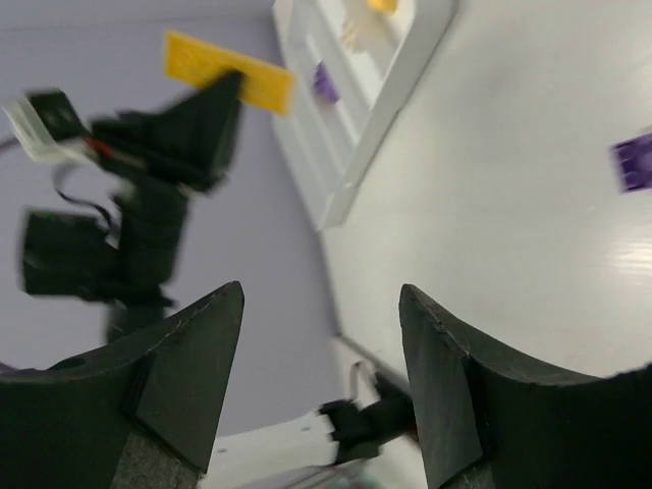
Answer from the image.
Prompt: What depth would a depth sensor at the camera report for the held yellow lego @ x=263, y=85, in m? Number only.
Response: 0.297

Prompt: So is the tray @ x=393, y=92 further from the camera than 0.26 m, would you say? Answer yes or no.
Response: Yes

Prompt: Measure how far pixel x=538, y=31 and the held yellow lego @ x=263, y=85 are from each other. (Unit: m) Number only.
Response: 0.206

Prompt: Can you tell how far pixel x=160, y=176 is from the camera, in m? Number only.
Response: 0.312

